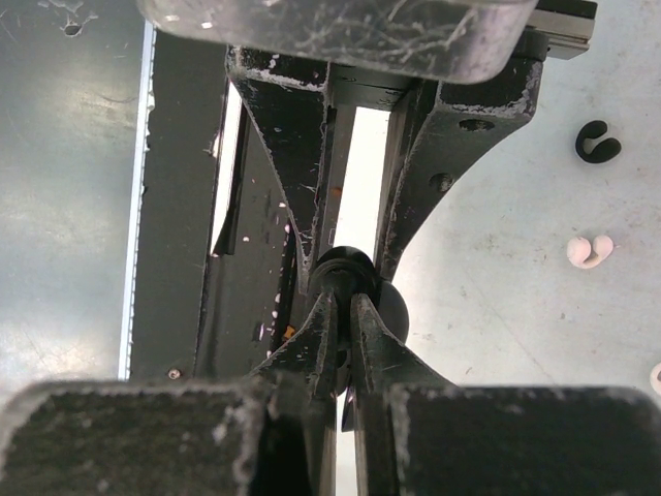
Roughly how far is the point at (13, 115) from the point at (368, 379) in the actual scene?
Approximately 0.402 metres

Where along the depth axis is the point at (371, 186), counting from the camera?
Approximately 0.313 metres

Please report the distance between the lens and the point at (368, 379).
Approximately 0.078 metres

